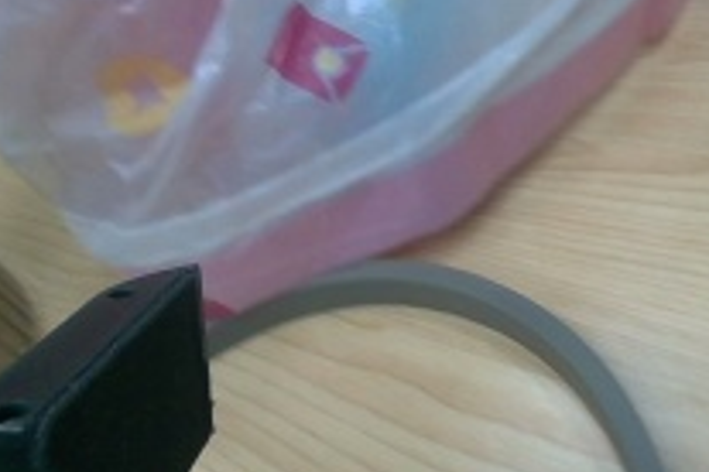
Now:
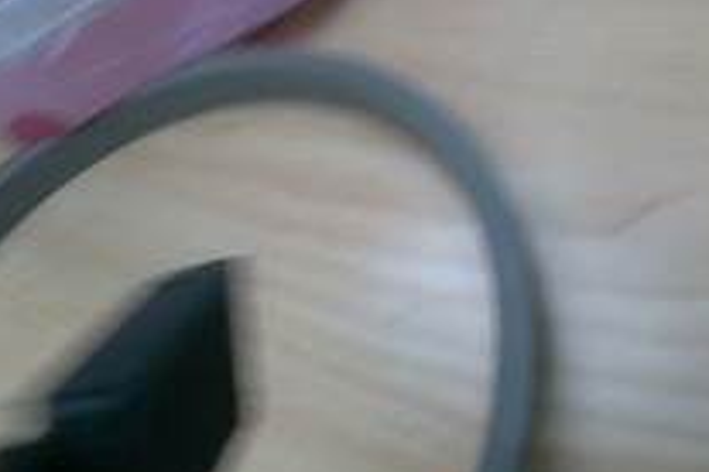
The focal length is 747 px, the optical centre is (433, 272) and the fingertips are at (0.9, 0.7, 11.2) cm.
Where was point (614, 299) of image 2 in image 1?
out of view
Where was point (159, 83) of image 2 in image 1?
[316, 281]
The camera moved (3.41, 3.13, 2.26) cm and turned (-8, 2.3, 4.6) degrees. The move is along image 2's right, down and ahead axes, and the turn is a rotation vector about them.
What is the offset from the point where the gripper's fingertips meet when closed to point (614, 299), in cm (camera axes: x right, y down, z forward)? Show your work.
Match in image 1: out of view, so can't triangulate
Depth by eye: about 16.7 cm
Right of the camera = (x - centre x) * depth / focal length = (614 - 433) * 16.7 / 747 = 4.0 cm
Down from the camera = (y - centre y) * depth / focal length = (299 - 272) * 16.7 / 747 = 0.6 cm
From the fingertips = (right, down, depth) - fingertips = (4.0, 0.6, 16.7) - (0.9, 0.7, 11.2) = (3.1, -0.1, 5.5) cm
Would closing now pinch that exact spot? no
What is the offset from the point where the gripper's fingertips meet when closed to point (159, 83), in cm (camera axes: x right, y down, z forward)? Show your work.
Match in image 1: (316, 281)
Lens distortion: small
Without the rotation = (316, 281) rotated by (8, -2.3, -4.6) degrees = (281, 187)
Disparity in x = 281 - 159 = 122 px
Pixels from centre = 281 - 433 = -152 px
Depth = (focal length * move right - pixels from centre * move ahead) / disparity = (747 * 3.41 - (-152) * 2.26) / 122 = (2547.27 - (-343.52)) / 122 = 2890.79 / 122 = 23.7 cm
Right of the camera = (x - centre x) * depth / focal length = (159 - 433) * 23.7 / 747 = -8.7 cm
Down from the camera = (y - centre y) * depth / focal length = (83 - 272) * 23.7 / 747 = -6.0 cm
From the fingertips = (right, down, depth) - fingertips = (-8.7, -6.0, 23.7) - (0.9, 0.7, 11.2) = (-9.6, -6.7, 12.5) cm
Would closing now pinch that exact spot? no
